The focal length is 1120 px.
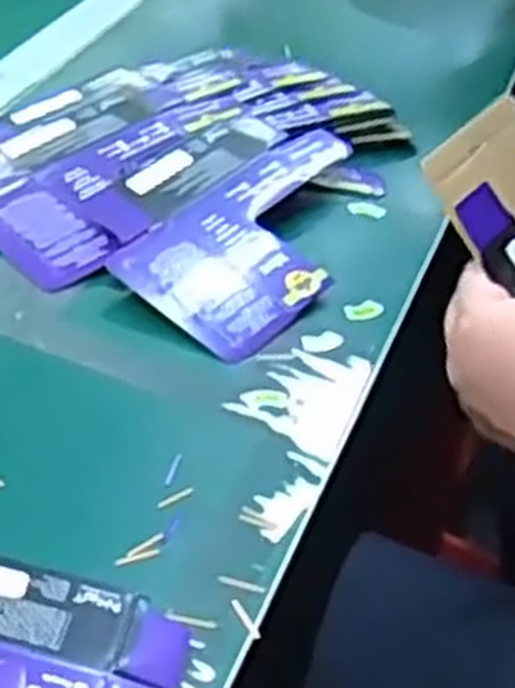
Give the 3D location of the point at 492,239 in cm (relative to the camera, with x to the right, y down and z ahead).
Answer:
(11.8, -5.2, 59.2)

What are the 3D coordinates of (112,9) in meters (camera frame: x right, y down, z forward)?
(-0.108, -0.244, 0.837)

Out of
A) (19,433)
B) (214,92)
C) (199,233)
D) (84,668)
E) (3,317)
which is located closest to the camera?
(84,668)

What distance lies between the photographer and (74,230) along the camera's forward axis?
632mm

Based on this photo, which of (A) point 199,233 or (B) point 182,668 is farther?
(A) point 199,233

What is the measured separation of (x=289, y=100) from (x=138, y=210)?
0.578 feet

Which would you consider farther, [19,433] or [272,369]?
[272,369]

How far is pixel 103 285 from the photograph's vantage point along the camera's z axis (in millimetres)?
599

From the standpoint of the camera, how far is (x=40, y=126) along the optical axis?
2.343ft

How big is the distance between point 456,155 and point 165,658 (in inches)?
11.75

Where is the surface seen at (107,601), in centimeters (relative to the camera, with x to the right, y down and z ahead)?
(-6.0, 10.3, 43.8)

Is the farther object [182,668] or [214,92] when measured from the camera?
[214,92]

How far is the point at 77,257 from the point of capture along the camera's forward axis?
0.614 meters

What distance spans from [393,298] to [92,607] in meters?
0.287

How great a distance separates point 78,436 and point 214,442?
0.213 feet

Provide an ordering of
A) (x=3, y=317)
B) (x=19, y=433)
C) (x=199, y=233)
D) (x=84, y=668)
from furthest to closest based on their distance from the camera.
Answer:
1. (x=199, y=233)
2. (x=3, y=317)
3. (x=19, y=433)
4. (x=84, y=668)

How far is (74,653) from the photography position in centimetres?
41.4

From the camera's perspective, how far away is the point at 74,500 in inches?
19.09

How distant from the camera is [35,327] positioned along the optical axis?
570mm

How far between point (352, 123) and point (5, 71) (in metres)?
0.239

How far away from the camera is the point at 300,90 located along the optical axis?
77.6 cm

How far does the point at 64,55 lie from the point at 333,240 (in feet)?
0.817

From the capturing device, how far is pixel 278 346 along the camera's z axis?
1.947 ft
